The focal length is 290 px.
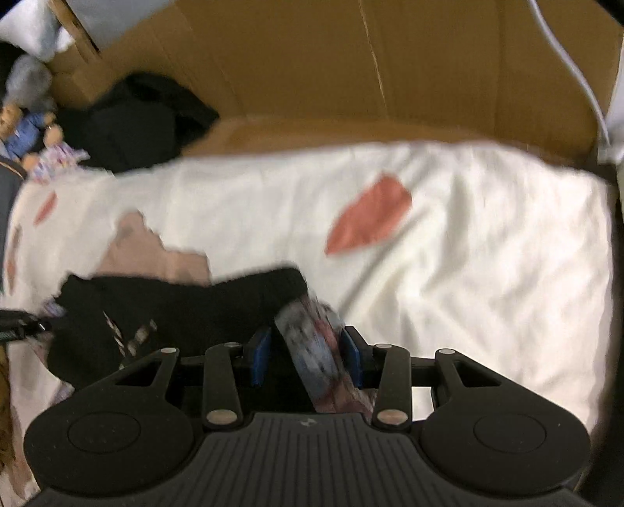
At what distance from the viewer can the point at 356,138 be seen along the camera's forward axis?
0.29 metres

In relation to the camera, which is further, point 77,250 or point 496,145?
point 77,250

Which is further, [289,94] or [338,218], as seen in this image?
[289,94]

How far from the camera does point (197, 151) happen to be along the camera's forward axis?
37.8cm

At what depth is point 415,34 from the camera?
178 mm

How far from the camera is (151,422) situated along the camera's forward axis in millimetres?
49

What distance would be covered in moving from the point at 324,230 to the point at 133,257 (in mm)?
216

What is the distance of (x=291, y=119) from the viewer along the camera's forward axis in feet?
1.13

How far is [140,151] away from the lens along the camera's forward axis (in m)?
0.36

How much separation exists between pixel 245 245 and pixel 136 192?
8.88 inches

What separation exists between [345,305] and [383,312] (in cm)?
2.5

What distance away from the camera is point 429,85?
22.1 cm

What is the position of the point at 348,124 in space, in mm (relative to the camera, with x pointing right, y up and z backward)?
(43, 160, -304)

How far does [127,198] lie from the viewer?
0.34 m

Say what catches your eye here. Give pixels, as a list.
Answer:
- printed fabric [312, 351]

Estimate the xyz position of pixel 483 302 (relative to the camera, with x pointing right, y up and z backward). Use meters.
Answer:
(0.109, -0.025, -0.159)

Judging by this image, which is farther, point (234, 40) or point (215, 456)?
point (234, 40)

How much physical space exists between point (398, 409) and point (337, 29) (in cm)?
29.5
